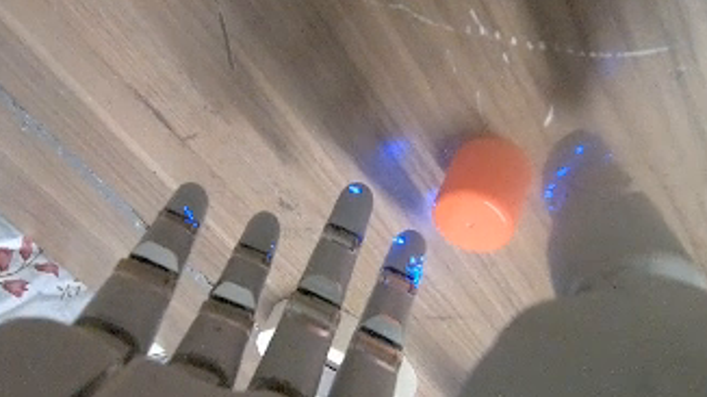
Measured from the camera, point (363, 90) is 17.6 centimeters away.
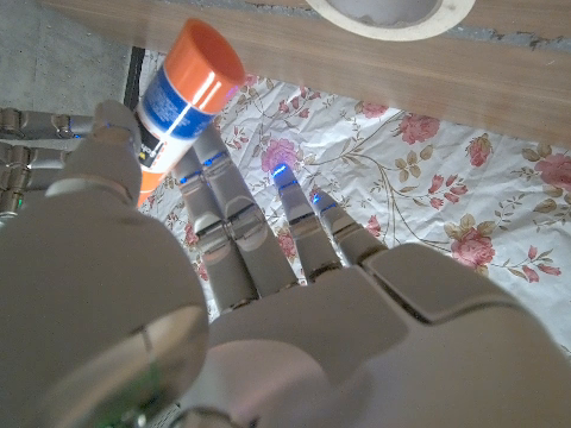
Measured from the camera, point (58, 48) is 63.2 centimeters away.
